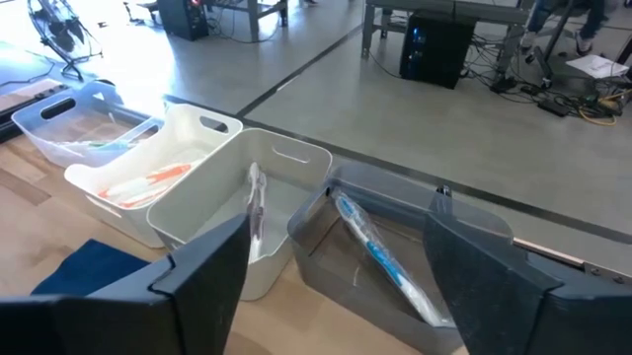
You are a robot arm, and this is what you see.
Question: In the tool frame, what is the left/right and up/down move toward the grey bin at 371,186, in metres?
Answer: 0.06 m to the right / 0.09 m down

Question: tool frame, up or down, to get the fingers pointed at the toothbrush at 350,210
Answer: Down

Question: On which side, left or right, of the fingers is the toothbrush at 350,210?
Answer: Right

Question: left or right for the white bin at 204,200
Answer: Left

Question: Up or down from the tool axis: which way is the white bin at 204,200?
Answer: Down

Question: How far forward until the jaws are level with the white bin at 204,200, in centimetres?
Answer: 27 cm

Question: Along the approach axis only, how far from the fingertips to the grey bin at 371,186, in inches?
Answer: 10 in

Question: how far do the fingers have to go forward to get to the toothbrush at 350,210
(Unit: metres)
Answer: 0.24 m

